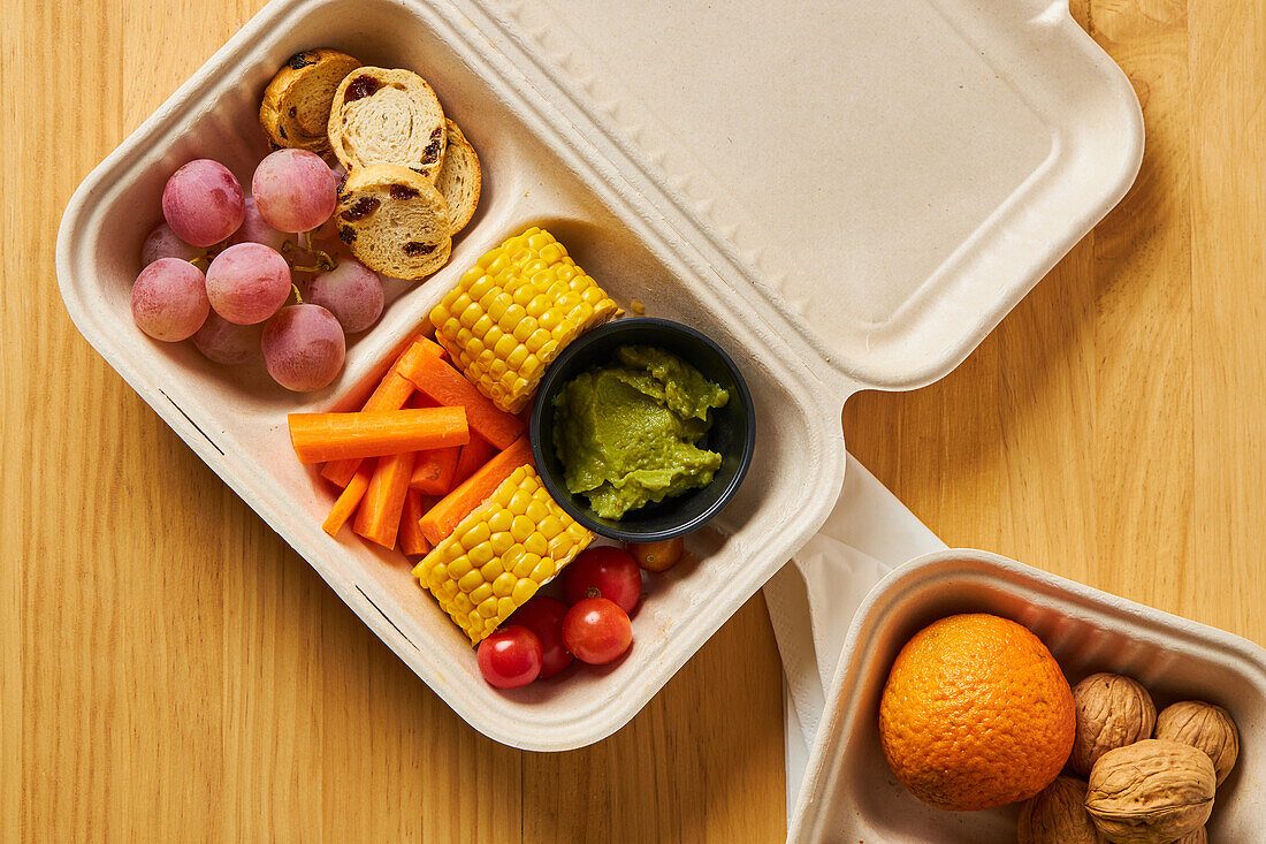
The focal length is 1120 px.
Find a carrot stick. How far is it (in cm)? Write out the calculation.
Pixel: (375, 432)
Edges: (290, 439), (466, 427)
Apparent span = sqrt((466 - 290)^2 + (439 - 427)^2) = 176 px
Real span: about 6.1 cm
Depth = focal length * real span / apparent span = 1120 * 6.1 / 176 = 38.8 cm
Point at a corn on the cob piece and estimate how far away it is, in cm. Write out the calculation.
Pixel: (518, 316)
Edges: (465, 373), (570, 257)
Apparent span = sqrt((570 - 465)^2 + (373 - 257)^2) = 156 px
Real span: about 5.4 cm
Depth = focal length * real span / apparent span = 1120 * 5.4 / 156 = 38.8 cm
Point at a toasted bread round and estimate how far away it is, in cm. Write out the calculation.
Pixel: (394, 221)
Edges: (346, 176), (441, 266)
Apparent span = sqrt((441 - 346)^2 + (266 - 176)^2) = 131 px
Real span: about 4.6 cm
Depth = focal length * real span / apparent span = 1120 * 4.6 / 131 = 39.3 cm
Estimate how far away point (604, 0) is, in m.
0.410
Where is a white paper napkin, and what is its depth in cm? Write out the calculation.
Pixel: (833, 600)
Edges: (787, 810), (876, 480)
Apparent span = sqrt((876 - 787)^2 + (810 - 480)^2) = 342 px
Real span: about 12.9 cm
Depth = focal length * real span / apparent span = 1120 * 12.9 / 342 = 42.2 cm
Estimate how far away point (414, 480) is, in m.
0.403
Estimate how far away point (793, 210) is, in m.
0.420
